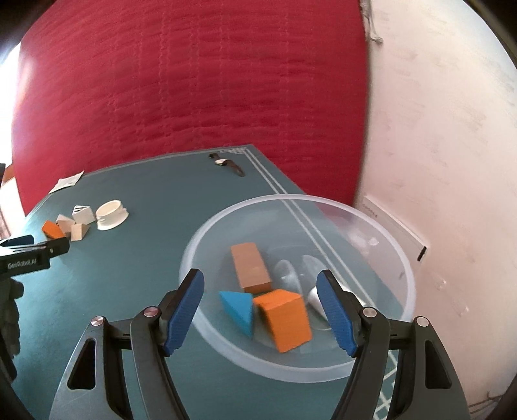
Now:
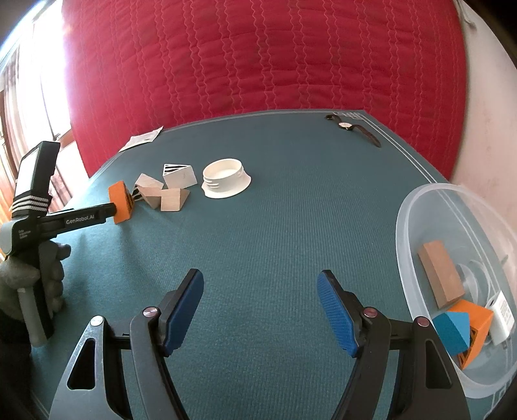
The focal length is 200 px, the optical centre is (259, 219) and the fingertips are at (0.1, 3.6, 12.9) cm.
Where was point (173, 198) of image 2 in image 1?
[77, 230]
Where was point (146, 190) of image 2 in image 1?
[63, 226]
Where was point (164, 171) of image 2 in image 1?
[73, 211]
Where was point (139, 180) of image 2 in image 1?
[58, 219]
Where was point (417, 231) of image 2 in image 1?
[232, 237]
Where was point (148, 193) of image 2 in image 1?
[62, 228]
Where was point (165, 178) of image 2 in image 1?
[74, 216]
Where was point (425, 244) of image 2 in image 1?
[234, 245]
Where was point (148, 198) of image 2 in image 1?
[63, 232]
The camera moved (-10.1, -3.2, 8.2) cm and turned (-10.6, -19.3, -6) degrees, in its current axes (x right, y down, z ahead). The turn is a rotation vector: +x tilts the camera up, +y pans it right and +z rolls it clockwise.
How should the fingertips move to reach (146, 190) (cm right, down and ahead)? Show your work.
Same point in image 1: (63, 226)
Lens distortion: too large to triangulate
Depth ≈ 22.8 cm
Right of the camera ≈ -14.7 cm
Down from the camera ≈ -3.8 cm
Offset = (right, down, depth) − fingertips = (-14.7, -3.8, 22.8) − (0.1, 3.6, 12.9) = (-14.8, -7.4, 9.9) cm
Between the fingers? no
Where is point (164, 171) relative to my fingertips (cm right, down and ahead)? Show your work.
Same point in image 1: (73, 211)
Lens distortion: too large to triangulate
Depth ≈ 24.9 cm
Right of the camera ≈ -13.2 cm
Down from the camera ≈ -6.7 cm
Offset = (right, down, depth) − fingertips = (-13.2, -6.7, 24.9) − (0.1, 3.6, 12.9) = (-13.3, -10.3, 12.0) cm
Between the fingers? no
